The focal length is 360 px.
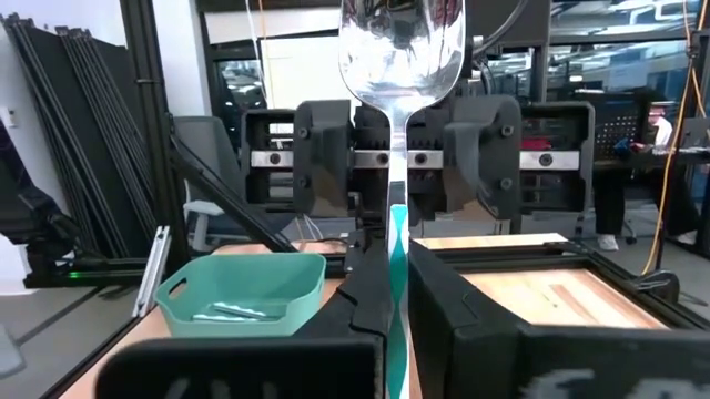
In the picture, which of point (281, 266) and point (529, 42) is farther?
point (529, 42)

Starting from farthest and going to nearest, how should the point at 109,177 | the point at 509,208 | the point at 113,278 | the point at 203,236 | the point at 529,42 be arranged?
1. the point at 529,42
2. the point at 109,177
3. the point at 203,236
4. the point at 113,278
5. the point at 509,208

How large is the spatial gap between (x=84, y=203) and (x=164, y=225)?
7.274 ft

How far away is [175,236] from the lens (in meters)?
0.642

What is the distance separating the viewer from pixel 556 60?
343.0 centimetres

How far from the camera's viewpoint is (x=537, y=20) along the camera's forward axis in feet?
10.717

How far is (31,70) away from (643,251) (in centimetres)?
433.9

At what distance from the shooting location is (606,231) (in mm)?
2922

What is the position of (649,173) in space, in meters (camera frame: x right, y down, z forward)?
(2.164, -0.208, 2.676)

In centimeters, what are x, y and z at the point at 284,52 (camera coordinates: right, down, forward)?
(-64.2, -124.3, 300.2)

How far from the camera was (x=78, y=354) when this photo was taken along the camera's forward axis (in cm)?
48.4

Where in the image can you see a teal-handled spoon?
(396, 133)

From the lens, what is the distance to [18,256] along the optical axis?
0.738m

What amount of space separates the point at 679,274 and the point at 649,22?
8.010 feet

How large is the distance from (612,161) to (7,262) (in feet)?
8.517

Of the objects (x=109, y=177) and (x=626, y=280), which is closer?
(x=626, y=280)

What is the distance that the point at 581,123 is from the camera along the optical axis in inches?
6.96

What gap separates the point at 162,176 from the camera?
614 millimetres
